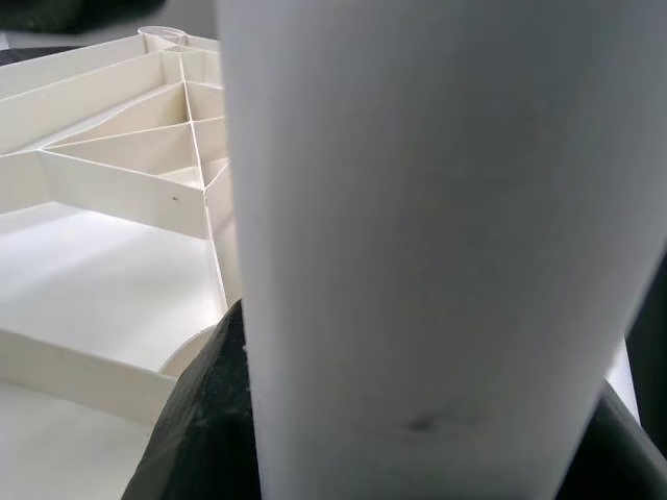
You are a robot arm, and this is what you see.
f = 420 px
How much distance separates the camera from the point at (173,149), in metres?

approximately 0.328 metres

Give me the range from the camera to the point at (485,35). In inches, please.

approximately 1.6 inches

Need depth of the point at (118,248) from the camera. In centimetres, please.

approximately 25.2 centimetres

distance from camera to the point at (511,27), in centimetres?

approximately 3.9 centimetres

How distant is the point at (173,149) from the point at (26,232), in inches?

approximately 4.7 inches

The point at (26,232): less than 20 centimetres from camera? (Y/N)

N

